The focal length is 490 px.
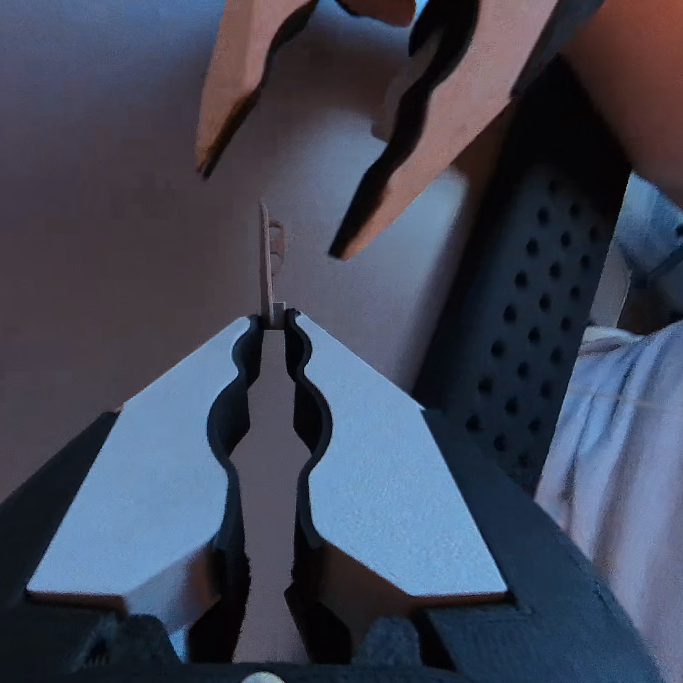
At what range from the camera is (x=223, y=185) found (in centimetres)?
20.2

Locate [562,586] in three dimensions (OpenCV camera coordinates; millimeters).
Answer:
(28, 33, 68)

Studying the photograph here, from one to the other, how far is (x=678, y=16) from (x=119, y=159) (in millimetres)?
278

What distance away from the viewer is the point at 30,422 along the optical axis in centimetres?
15.4

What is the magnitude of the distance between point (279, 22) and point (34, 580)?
13.0 cm

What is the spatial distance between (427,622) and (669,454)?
0.275 m

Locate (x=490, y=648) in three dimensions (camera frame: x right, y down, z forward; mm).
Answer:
(17, 37, 60)

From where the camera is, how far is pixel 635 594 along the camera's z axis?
0.260 meters

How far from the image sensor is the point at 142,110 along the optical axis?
18.3 cm

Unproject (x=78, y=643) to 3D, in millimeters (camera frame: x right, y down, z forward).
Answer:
(-32, 37, 53)

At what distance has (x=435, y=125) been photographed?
0.143 meters

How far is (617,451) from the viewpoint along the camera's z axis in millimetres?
301

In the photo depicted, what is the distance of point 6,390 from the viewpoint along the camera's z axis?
0.150 m

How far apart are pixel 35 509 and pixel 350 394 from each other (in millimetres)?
60

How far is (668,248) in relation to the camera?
6.354 ft

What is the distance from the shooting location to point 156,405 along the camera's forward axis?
0.093 metres
